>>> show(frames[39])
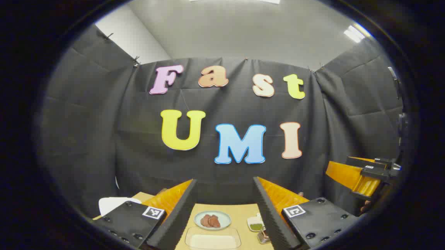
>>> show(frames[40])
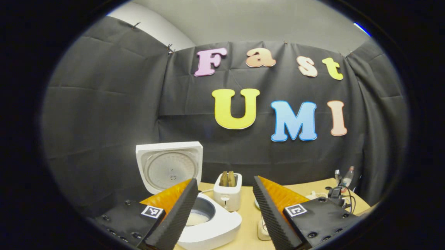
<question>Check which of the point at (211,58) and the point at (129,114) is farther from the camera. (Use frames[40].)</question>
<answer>The point at (211,58).</answer>
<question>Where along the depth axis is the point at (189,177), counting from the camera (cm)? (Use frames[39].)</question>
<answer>83.7 cm.</answer>
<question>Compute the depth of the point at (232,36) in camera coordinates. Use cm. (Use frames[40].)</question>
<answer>210.3 cm.</answer>
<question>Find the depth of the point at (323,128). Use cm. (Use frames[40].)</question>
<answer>71.3 cm.</answer>
